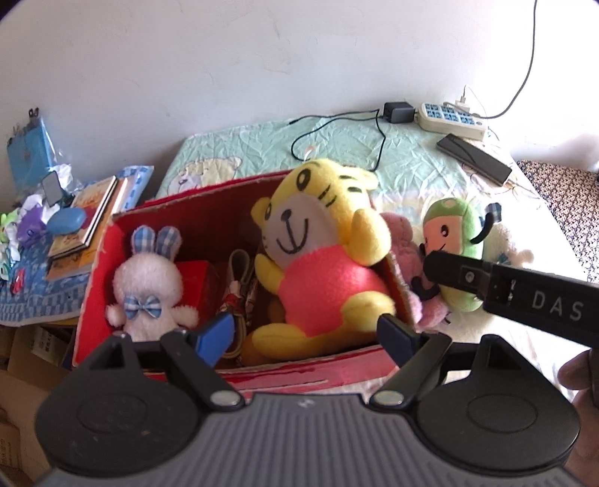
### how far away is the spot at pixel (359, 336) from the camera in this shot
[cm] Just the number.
19.0

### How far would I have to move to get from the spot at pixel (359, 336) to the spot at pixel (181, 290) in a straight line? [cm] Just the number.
19.1

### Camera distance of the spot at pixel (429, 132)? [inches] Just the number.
21.3

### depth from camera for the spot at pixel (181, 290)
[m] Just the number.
0.273

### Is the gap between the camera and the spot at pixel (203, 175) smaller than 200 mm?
Nope

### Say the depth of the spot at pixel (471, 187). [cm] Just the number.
43.0

